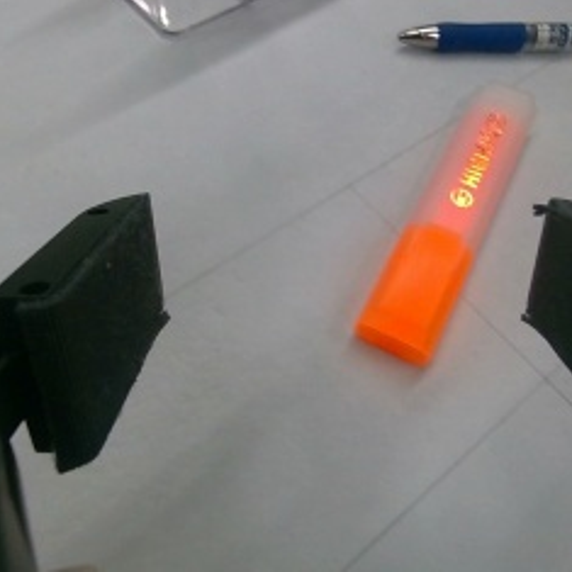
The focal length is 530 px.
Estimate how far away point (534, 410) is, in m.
0.156
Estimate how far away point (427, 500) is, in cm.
14.2
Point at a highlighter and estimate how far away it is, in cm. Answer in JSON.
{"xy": [417, 288], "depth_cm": 15.8}
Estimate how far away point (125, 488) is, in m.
0.140
